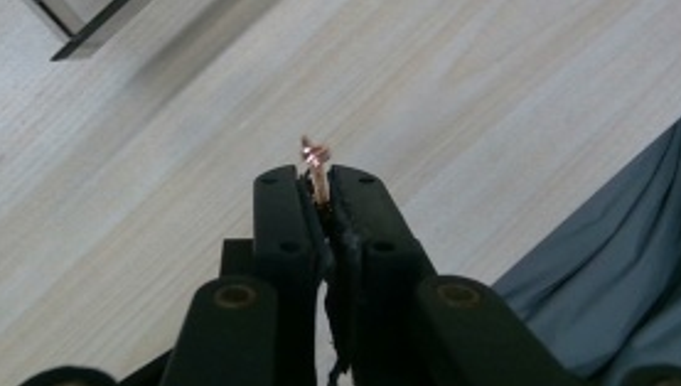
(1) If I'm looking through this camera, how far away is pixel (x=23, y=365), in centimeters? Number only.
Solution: 16.9
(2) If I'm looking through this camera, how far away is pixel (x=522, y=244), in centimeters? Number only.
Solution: 20.0
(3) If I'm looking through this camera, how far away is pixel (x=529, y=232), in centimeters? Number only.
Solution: 20.0
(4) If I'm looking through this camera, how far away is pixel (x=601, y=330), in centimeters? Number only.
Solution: 26.9
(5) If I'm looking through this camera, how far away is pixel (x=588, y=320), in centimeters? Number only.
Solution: 26.8
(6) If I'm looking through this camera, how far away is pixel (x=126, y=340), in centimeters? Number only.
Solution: 17.5
